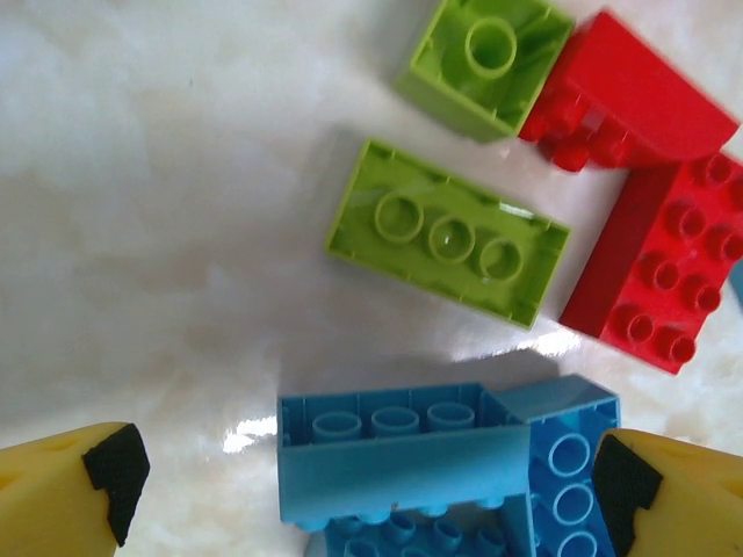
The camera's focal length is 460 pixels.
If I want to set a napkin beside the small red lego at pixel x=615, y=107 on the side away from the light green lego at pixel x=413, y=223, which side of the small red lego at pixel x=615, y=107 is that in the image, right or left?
Right.

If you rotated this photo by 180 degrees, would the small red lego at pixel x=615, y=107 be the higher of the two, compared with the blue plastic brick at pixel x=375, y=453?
No.

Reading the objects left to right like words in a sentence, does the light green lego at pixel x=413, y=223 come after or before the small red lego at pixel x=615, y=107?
Before.

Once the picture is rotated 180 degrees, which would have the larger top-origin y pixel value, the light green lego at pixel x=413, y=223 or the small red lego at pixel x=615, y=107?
The small red lego.

